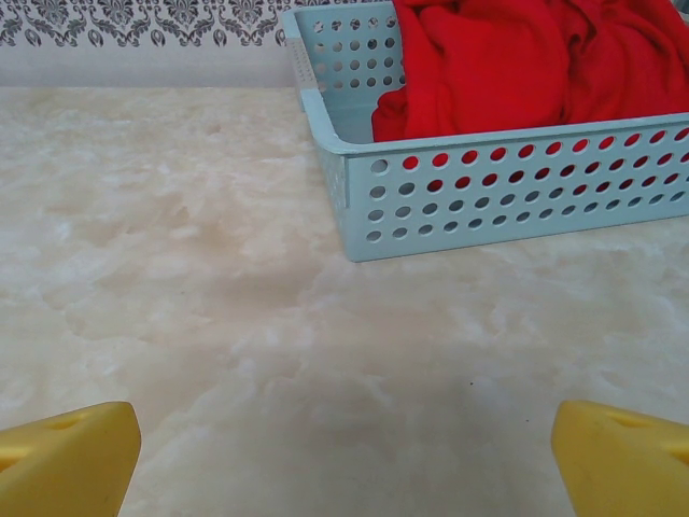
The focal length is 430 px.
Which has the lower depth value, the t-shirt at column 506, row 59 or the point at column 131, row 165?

t-shirt at column 506, row 59

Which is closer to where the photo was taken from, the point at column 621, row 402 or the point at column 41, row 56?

point at column 621, row 402

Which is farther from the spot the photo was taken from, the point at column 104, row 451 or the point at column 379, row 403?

point at column 379, row 403

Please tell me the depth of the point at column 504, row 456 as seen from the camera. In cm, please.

17.5

